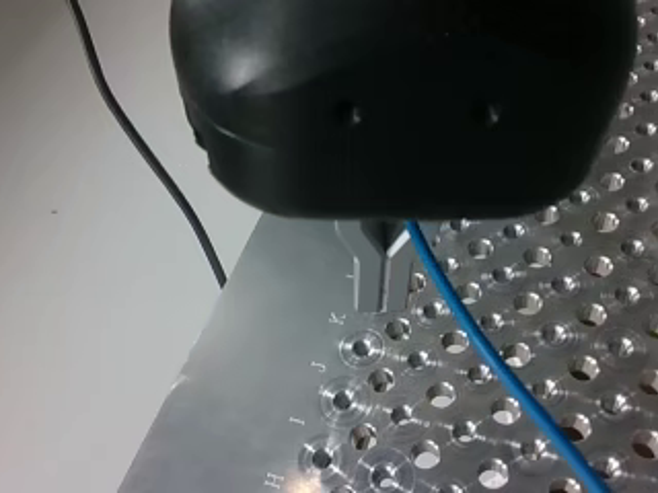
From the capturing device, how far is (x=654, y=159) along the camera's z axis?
23.9 cm

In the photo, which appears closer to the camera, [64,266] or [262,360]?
[262,360]

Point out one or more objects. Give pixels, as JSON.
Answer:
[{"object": "thin black cord", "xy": [151, 163]}]

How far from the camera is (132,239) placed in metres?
1.196

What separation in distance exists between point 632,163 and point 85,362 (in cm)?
98.4

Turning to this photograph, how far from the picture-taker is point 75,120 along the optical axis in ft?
4.821

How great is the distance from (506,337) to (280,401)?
0.079 m

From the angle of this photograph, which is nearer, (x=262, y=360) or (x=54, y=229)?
(x=262, y=360)

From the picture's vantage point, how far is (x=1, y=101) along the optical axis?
5.176 ft

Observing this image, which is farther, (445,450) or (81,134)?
(81,134)

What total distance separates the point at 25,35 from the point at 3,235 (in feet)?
2.445

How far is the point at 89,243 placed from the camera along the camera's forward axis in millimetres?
1216

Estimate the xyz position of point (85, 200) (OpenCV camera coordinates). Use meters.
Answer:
(-0.500, -0.094, 1.295)

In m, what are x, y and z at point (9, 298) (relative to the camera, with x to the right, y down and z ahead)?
(-0.594, 0.098, 1.171)

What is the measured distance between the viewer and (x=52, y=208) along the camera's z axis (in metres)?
1.302

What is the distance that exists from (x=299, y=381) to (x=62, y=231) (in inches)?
45.92

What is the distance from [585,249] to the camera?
0.221 meters

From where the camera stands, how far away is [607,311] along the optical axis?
0.205 meters
